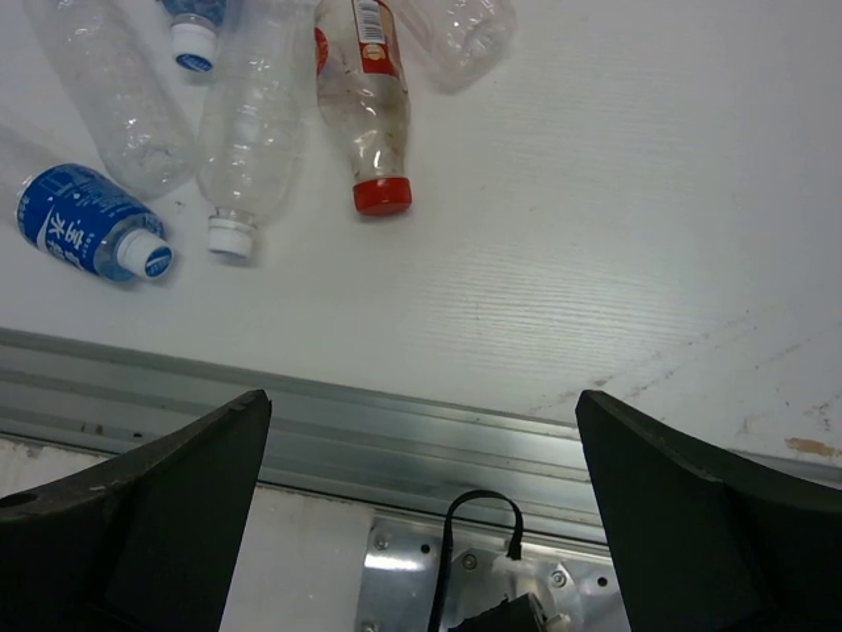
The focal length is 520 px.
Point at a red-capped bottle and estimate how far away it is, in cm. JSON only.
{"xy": [369, 119], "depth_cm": 34.4}
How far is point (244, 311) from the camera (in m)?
0.382
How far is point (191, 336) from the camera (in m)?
0.384
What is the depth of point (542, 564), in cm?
33.3
